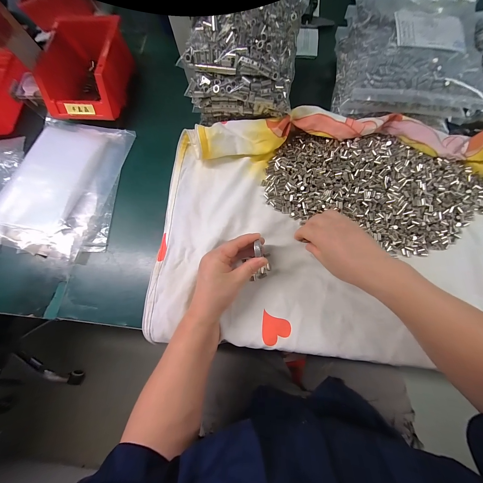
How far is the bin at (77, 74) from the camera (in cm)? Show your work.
Opposite edges: (83, 16), (83, 120)
Real size ≈ 19.9 cm
Size in pixels = 120 - 16 = 104 px
Focal length ≈ 210 px
Distance = focal length × real size / size in pixels = 210 × 19.9 / 104 = 40.2 cm
